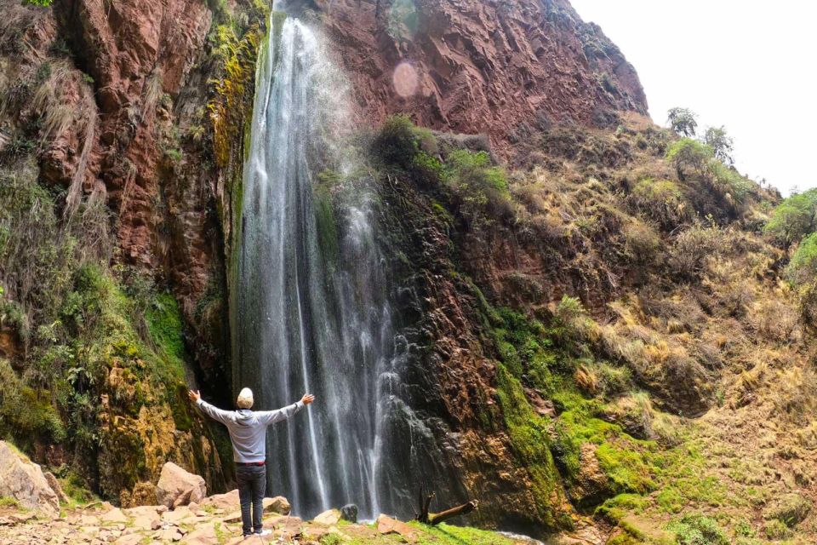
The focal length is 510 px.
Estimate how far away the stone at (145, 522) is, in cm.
616.8
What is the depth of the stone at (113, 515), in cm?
627.7
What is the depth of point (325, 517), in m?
7.697
